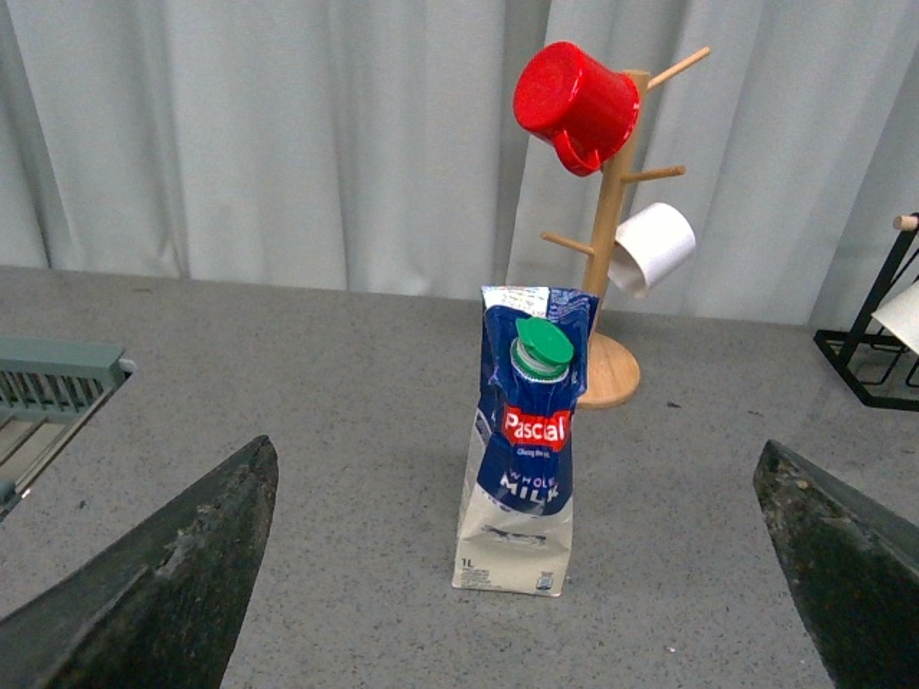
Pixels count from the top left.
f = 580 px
Find the left/right offset of the red cup at x=575, y=105 relative to the tips of the gripper. Answer in a sentence.
Compared with the fingertips, the red cup at x=575, y=105 sits off to the side by 7.3 cm to the right.
Exercise: find the lateral displacement from the fingertips to the milk at x=524, y=447. Answer in a sentence.
Measured sideways from the fingers, the position of the milk at x=524, y=447 is 2.5 cm to the right.
Check the wrist cam and decide if the hand goes up or down to aim at the red cup at x=575, y=105. Answer in a sentence.
In the wrist camera image, pointing straight at the red cup at x=575, y=105 requires the gripper to move up.
